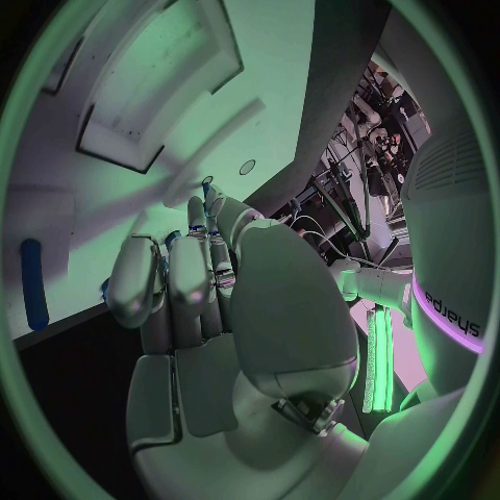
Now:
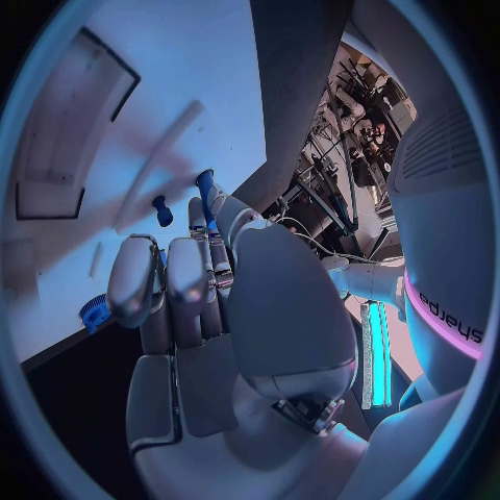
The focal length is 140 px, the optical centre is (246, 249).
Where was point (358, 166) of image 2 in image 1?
[372, 174]
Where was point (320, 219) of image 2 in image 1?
[333, 222]
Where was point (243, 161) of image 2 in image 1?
[276, 158]
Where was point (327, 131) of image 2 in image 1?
[342, 136]
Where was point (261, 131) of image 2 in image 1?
[296, 133]
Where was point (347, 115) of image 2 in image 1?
[363, 122]
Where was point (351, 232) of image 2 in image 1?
[362, 239]
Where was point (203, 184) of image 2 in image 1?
moved
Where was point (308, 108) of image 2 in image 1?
[335, 116]
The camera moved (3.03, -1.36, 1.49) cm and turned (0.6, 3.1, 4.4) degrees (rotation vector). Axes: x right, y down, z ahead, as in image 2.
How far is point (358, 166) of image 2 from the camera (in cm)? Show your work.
Match in image 1: (372, 174)
Lens distortion: too large to triangulate
Estimated depth ≈ 222.8 cm
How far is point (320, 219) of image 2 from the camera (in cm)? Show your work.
Match in image 1: (333, 222)
Lens distortion: too large to triangulate
Estimated depth ≈ 131.9 cm
